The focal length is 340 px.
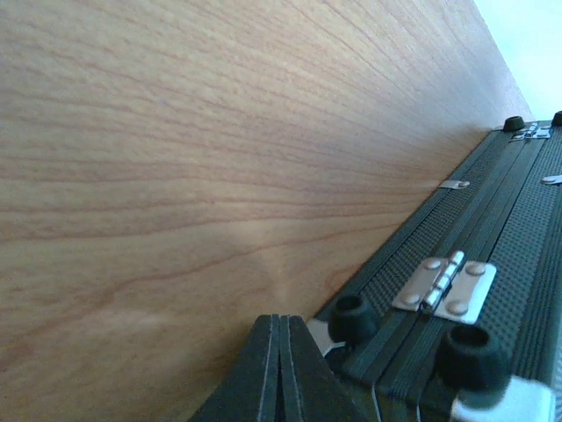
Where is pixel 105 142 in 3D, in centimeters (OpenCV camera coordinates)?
(-3.2, -1.3, 6.4)

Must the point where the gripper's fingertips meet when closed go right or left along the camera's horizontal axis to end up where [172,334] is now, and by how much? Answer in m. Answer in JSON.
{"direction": "left", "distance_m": 0.024}

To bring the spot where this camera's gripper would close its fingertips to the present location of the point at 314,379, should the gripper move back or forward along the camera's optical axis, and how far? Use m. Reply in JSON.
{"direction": "back", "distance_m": 0.036}

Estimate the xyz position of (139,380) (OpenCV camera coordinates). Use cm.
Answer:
(-2.8, 3.4, 7.0)

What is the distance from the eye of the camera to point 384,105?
0.500 ft

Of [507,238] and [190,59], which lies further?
[507,238]

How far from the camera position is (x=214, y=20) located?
0.085 m

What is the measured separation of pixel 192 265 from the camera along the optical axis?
0.079m

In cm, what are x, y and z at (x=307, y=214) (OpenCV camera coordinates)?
(1.0, 0.1, 11.3)

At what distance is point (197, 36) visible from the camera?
0.265ft

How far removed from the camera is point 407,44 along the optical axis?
0.557 feet

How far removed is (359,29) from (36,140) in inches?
4.88

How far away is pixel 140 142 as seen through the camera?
0.228ft

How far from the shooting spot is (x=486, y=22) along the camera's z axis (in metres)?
0.286

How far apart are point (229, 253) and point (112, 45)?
2.05 inches

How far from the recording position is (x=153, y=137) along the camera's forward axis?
2.82 inches

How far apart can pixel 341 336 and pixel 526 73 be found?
1.366ft

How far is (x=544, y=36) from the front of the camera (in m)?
0.321

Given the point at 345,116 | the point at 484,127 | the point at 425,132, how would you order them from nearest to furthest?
the point at 345,116
the point at 425,132
the point at 484,127

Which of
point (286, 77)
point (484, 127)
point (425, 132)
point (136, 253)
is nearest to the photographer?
point (136, 253)

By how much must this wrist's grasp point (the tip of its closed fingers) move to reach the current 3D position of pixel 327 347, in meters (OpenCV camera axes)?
(0.015, 0.007, 0.009)

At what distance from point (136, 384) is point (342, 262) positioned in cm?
8.1

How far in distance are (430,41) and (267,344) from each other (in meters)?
0.192

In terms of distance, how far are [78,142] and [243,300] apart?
2.13 inches

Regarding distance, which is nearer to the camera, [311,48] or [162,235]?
[162,235]

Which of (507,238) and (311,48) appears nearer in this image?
(311,48)

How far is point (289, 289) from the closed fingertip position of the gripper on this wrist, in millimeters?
15
